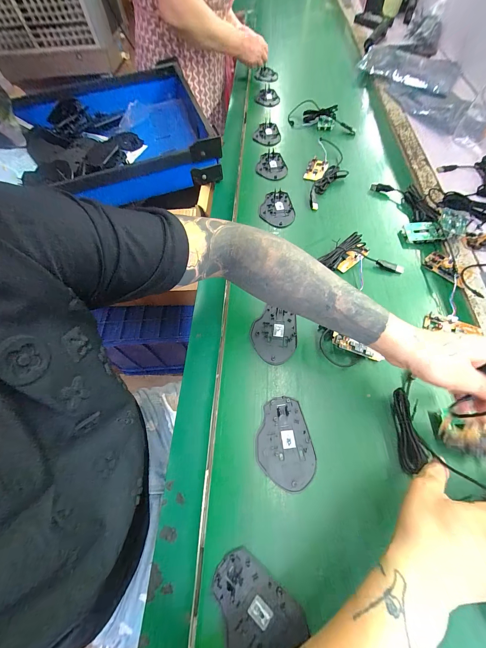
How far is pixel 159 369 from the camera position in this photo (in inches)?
45.50

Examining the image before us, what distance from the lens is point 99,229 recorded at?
20.4 cm

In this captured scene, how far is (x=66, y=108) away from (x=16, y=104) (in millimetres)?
167

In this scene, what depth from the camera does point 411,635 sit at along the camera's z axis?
191 millimetres

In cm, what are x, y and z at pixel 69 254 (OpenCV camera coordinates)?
(-13.0, -5.2, 18.7)

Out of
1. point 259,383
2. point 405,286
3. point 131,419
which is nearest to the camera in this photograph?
point 131,419

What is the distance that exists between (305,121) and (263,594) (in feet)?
3.352

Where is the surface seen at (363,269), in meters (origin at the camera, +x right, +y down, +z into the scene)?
(0.232, -0.106, 0.481)

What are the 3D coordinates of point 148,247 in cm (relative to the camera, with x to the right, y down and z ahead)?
(-8.8, -7.1, 23.2)

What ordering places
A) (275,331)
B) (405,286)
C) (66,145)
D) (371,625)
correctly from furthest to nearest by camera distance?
(66,145), (405,286), (275,331), (371,625)

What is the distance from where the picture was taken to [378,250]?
489mm

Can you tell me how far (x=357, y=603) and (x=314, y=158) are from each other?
767mm

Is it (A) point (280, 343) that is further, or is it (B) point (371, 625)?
(A) point (280, 343)

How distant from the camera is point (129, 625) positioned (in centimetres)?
35.5

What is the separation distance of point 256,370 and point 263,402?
0.048 m

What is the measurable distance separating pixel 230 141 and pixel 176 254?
24.98 inches

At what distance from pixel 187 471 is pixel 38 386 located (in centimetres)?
21.1

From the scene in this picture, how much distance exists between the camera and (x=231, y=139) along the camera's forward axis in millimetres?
706

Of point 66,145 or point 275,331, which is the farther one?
point 66,145

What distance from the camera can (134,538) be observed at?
371 mm

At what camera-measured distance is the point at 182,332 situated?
887 millimetres

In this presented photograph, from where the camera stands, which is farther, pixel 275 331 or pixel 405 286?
pixel 405 286

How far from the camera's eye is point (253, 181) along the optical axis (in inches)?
24.18
